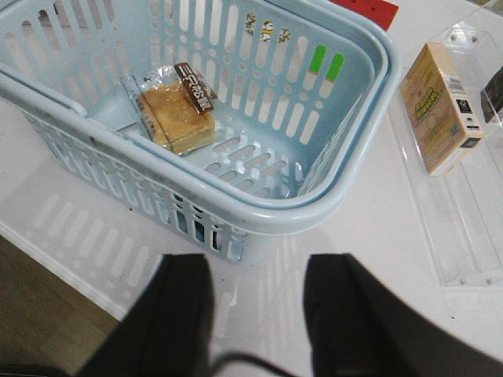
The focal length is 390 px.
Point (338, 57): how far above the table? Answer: 14.7 cm.
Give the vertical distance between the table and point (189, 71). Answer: 7.6 cm.
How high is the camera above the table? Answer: 39.0 cm.
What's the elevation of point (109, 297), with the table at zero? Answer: 0.0 cm.
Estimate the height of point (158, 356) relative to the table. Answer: 30.6 cm.
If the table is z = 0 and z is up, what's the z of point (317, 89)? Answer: 11.3 cm.
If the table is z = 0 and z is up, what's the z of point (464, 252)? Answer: 0.0 cm.
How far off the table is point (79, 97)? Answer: 5.1 cm.
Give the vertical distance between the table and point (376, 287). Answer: 30.1 cm.
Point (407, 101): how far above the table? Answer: 1.8 cm.
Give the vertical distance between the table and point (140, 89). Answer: 5.7 cm.
